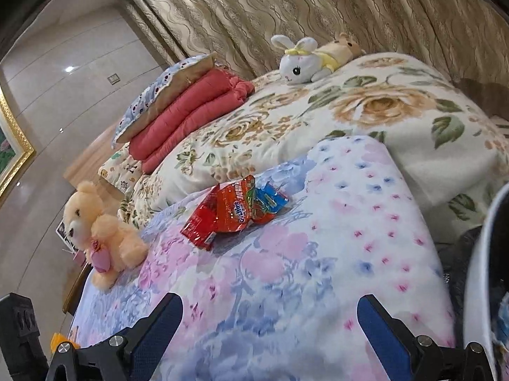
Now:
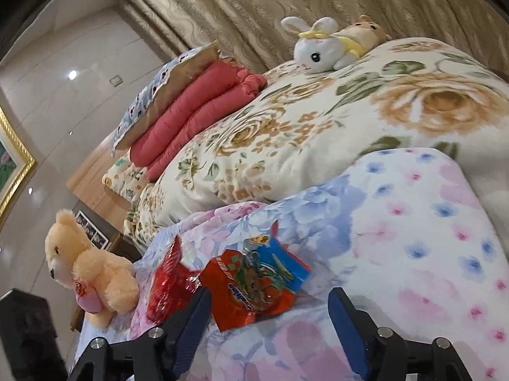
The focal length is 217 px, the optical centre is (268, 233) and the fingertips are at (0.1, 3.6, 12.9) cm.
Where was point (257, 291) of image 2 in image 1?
[249, 210]
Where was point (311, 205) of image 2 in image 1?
[283, 171]
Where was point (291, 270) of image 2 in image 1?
[275, 201]
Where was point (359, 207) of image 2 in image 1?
[312, 169]
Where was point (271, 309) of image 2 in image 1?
[258, 220]
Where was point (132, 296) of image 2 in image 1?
[143, 249]
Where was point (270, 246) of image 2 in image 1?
[262, 188]
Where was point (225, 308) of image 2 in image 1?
[224, 221]
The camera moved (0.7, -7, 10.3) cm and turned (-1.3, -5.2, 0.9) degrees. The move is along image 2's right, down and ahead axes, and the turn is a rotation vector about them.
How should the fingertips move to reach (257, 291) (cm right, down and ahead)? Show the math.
In image 1: (249, 210)
Lens distortion: small
With the camera's turn undone = (249, 210) rotated by (1.3, 5.2, -0.9) degrees = (268, 205)
Disparity in y = 205 − 291 = -86 px
Pixels from centre = 205 − 233 = -28 px
Depth = (focal length × move down − pixels from centre × move ahead) ÷ disparity = (217 × (-7) − (-28) × 10.3) ÷ (-86) = (-1519 − (-288.4)) ÷ (-86) = -1230.6 ÷ (-86) = 14.3 cm
Right of the camera = (x − centre x) × depth ÷ focal length = (257 − 268) × 14.3 ÷ 217 = -0.7 cm
Down from the camera = (y − centre y) × depth ÷ focal length = (291 − 233) × 14.3 ÷ 217 = 3.8 cm
From the fingertips = (right, down, depth) − fingertips = (-0.7, 3.8, 14.3) − (0.1, 3.6, 12.9) = (-0.8, 0.2, 1.4) cm
Between the fingers? maybe
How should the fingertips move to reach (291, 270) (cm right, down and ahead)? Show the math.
In image 1: (275, 201)
Lens distortion: small
With the camera's turn undone = (275, 201) rotated by (1.3, 5.2, -0.9) degrees = (294, 195)
Disparity in y = 195 − 270 = -75 px
Pixels from centre = 195 − 233 = -38 px
Depth = (focal length × move down − pixels from centre × move ahead) ÷ disparity = (217 × (-7) − (-38) × 10.3) ÷ (-75) = (-1519 − (-391.4)) ÷ (-75) = -1127.6 ÷ (-75) = 15.0 cm
Right of the camera = (x − centre x) × depth ÷ focal length = (291 − 268) × 15.0 ÷ 217 = 1.6 cm
Down from the camera = (y − centre y) × depth ÷ focal length = (270 − 233) × 15.0 ÷ 217 = 2.6 cm
From the fingertips = (right, down, depth) − fingertips = (1.6, 2.6, 15.0) − (0.1, 3.6, 12.9) = (1.5, -1.0, 2.1) cm
Between the fingers? no
